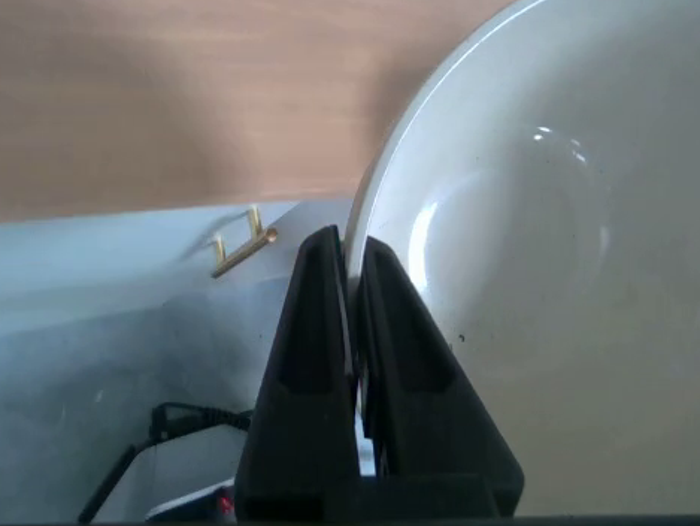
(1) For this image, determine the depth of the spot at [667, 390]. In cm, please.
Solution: Approximately 16.4 cm.
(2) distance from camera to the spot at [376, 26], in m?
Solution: It's about 0.353 m away.
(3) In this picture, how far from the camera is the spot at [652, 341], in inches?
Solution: I'd estimate 6.7 in.
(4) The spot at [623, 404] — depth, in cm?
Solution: The camera is 16.5 cm from the spot at [623, 404].
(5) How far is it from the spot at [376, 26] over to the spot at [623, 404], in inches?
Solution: Looks like 11.6 in.
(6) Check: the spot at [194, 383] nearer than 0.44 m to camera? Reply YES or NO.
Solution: NO
